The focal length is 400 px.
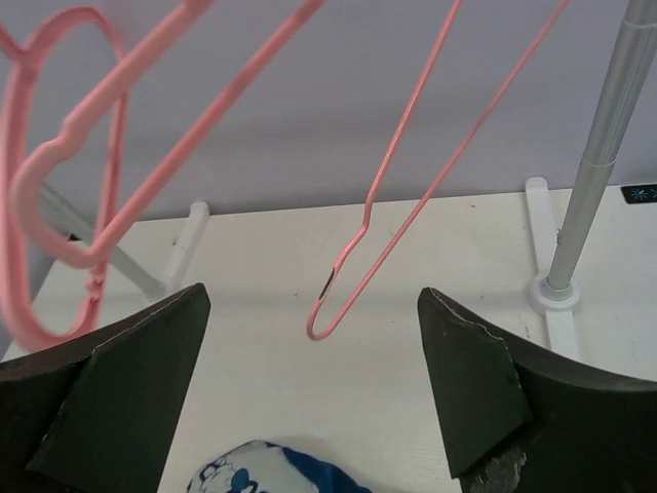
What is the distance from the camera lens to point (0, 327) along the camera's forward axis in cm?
70.9

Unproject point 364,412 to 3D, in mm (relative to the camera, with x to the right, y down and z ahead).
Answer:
(44, 197, 495)

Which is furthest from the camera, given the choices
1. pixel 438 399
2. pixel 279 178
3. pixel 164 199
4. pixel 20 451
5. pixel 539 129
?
pixel 164 199

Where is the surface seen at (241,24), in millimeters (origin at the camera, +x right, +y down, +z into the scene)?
(-100, -262, 457)

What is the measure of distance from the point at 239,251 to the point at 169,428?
58.1 cm

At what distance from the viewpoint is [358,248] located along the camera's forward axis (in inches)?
24.89

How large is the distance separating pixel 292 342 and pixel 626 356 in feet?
1.354

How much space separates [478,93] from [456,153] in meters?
0.092

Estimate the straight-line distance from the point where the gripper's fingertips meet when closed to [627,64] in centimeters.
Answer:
25.4

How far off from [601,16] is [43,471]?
1.837ft

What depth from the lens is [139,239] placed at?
0.757m

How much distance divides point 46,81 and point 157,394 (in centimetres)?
60.9

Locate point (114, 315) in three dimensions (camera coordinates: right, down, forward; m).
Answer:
(-0.359, 0.106, 0.668)

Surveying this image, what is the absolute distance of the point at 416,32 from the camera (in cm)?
45.0

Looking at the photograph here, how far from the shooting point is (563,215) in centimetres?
57.9

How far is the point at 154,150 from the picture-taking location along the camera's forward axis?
639 mm

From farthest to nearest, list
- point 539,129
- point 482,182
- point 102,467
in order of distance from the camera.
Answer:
1. point 482,182
2. point 539,129
3. point 102,467

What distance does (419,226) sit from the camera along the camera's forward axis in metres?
0.628

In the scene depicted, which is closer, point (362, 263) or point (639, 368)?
point (639, 368)

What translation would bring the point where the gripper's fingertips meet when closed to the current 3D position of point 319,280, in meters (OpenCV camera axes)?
(-0.008, 0.027, 0.467)

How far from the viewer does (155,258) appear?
72.1 centimetres

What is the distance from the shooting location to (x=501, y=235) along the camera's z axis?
587 millimetres

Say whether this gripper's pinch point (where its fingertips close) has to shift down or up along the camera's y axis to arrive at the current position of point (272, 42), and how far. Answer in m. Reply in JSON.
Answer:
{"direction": "up", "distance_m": 0.177}

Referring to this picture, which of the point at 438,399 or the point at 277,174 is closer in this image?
the point at 438,399

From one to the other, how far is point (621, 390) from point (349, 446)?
0.476 m

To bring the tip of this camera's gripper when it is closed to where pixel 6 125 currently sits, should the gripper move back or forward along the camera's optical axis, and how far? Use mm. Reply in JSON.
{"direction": "forward", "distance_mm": 109}

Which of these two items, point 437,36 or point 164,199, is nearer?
point 437,36
